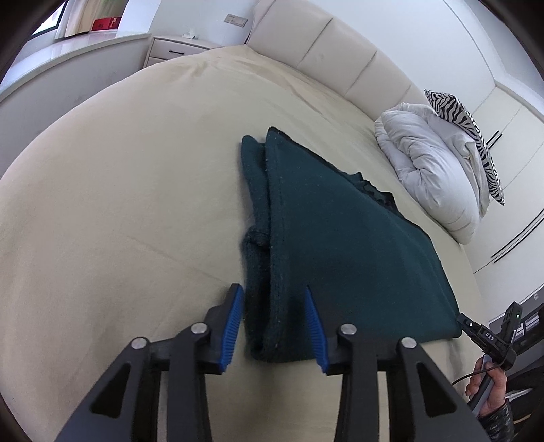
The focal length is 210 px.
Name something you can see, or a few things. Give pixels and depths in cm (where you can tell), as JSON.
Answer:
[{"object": "cream padded headboard", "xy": [325, 58], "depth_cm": 114.1}, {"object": "beige bed sheet", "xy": [118, 204], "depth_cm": 11.7}, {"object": "zebra-striped pillow", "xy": [476, 135]}, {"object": "dark teal knitted garment", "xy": [340, 244], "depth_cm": 18.6}, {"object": "rumpled white duvet", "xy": [432, 170], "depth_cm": 52.7}]

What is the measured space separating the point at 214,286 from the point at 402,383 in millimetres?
114

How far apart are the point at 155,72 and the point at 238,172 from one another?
30.2cm

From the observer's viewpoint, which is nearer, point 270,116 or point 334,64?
point 270,116

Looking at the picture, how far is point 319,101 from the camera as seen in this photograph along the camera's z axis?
0.743m

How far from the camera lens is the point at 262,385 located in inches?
4.00

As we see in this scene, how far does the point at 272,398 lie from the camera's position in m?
0.099

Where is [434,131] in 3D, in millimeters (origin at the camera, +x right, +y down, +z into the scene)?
(648, -412, 575)

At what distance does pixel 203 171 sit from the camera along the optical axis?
0.567 ft

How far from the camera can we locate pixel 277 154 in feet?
0.719

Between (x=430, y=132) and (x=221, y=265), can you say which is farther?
(x=430, y=132)

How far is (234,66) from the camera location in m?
0.486

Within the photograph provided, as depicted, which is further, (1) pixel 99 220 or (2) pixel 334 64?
(2) pixel 334 64

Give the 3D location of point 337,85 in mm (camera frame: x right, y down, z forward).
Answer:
(514, -1186, 1293)

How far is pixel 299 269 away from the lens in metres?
0.149

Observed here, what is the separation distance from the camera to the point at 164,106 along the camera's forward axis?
7.95 inches

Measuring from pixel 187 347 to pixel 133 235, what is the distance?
8.6 centimetres

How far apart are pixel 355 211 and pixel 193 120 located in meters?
0.223
